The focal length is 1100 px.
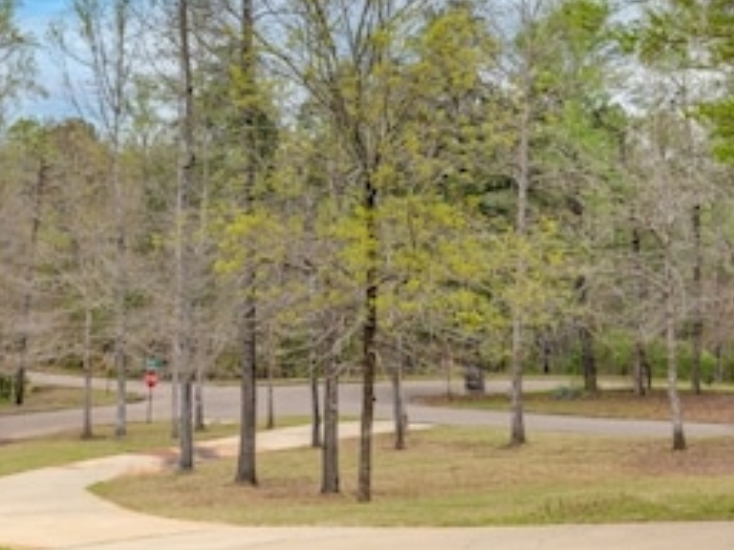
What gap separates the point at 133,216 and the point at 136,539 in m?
13.6

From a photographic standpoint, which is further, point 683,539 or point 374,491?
point 374,491

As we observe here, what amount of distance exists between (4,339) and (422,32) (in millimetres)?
20557

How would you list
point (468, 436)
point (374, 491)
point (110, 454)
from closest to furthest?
point (374, 491)
point (110, 454)
point (468, 436)

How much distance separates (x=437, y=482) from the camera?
651 inches

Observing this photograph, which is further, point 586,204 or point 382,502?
point 586,204

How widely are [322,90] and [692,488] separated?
20.8 feet

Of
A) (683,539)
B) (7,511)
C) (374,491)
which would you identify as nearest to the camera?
(683,539)

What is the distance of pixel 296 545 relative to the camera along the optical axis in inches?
375

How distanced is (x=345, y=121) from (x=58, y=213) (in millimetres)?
17459

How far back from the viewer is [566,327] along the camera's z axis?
30.1 m

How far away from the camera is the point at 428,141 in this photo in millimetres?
14483

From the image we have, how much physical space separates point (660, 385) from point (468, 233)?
91.1 feet

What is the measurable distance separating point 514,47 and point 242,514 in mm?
12085

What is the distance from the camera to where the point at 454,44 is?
43.7 ft

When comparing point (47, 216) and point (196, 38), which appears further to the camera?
point (47, 216)

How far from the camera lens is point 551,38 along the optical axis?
2152 cm

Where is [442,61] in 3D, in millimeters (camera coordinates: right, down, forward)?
(901, -2609, 13473)

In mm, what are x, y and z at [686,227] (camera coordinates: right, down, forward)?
(6368, -980, 23013)

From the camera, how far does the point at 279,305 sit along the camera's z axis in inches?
591

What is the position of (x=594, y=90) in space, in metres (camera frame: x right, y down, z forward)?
(4.78, -3.95, 23.93)

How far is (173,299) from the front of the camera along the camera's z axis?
65.9ft

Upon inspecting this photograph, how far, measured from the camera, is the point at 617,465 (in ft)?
61.4
